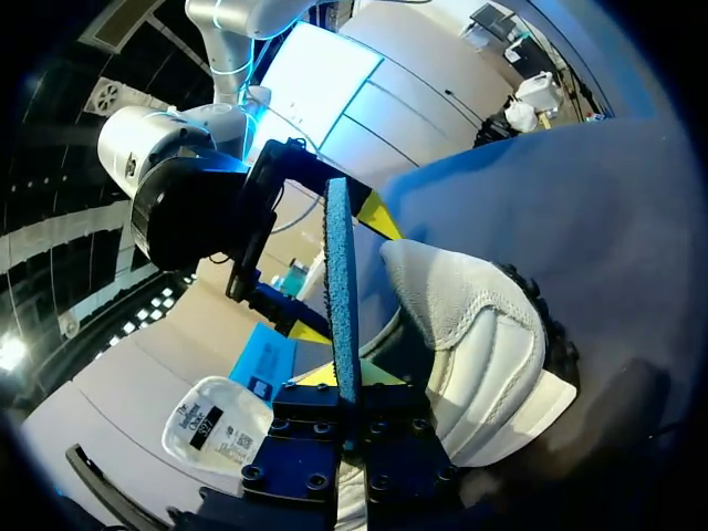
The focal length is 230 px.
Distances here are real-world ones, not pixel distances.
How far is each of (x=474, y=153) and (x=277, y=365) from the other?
2.122 feet

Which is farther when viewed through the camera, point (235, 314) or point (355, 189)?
point (235, 314)

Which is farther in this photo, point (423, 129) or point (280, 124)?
point (423, 129)

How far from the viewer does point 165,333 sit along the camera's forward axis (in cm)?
171.7

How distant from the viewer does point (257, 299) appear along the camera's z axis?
17.5cm

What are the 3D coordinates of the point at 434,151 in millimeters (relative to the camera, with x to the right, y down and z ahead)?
(757, -1105, 1858)

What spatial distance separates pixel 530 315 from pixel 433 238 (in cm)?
27.1

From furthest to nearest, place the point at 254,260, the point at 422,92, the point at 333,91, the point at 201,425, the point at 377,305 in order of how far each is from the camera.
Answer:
the point at 422,92 > the point at 333,91 > the point at 377,305 > the point at 254,260 > the point at 201,425

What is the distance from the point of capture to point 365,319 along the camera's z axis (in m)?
0.376

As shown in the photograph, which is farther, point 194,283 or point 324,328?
point 194,283

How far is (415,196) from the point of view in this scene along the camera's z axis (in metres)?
0.496

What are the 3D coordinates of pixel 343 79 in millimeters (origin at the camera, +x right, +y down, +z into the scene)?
(-55, -1246, 1140)

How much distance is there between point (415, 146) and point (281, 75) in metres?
1.293

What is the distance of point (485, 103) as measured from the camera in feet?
5.343

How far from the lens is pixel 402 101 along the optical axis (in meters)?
1.622

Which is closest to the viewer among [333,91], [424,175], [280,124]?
[424,175]

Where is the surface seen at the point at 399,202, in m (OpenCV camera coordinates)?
(0.122, -0.174, 0.572)

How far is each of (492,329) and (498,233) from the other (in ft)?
0.587

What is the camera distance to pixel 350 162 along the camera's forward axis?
74.54 inches

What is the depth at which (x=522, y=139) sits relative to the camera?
21.8 cm

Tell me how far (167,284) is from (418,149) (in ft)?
21.191

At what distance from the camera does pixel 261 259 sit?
2.399m

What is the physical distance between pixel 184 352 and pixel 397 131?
9.364ft
